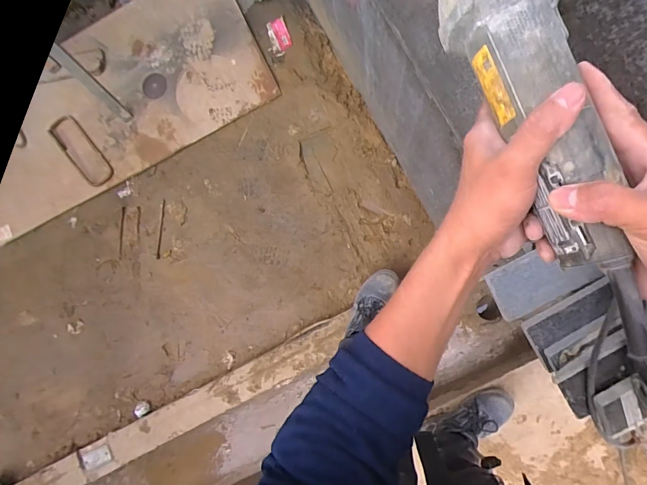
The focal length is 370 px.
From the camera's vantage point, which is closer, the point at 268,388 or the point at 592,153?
the point at 592,153

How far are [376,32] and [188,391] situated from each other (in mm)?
1257

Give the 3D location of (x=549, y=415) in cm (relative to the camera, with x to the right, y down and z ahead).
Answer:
(71.1, 54.3, 117.2)

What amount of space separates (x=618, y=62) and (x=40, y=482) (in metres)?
1.915

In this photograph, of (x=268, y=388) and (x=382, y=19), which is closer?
(x=382, y=19)

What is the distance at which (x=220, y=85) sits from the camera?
1410mm

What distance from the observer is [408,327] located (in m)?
0.274

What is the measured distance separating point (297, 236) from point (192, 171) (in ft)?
1.566

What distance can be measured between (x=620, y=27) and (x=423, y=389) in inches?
11.92

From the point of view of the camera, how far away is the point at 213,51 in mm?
1427

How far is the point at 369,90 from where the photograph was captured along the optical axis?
1.150 meters

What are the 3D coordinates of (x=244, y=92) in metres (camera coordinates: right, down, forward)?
(-0.294, -0.556, 1.386)

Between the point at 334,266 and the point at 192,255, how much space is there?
539mm

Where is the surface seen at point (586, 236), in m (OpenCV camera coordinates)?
(0.165, -0.004, 0.234)

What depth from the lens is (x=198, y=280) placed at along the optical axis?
1.356 metres

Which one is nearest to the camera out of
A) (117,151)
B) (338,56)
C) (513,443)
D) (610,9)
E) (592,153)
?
(592,153)

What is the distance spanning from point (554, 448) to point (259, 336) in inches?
39.85

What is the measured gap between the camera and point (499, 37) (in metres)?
0.249

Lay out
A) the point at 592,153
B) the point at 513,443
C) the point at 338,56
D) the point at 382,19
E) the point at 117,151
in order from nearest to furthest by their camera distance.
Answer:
the point at 592,153
the point at 382,19
the point at 513,443
the point at 338,56
the point at 117,151

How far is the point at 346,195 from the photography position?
131.4 cm

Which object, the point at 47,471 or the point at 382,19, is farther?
the point at 47,471

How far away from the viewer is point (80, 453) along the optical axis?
1.323m

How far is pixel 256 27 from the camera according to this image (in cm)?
139.6
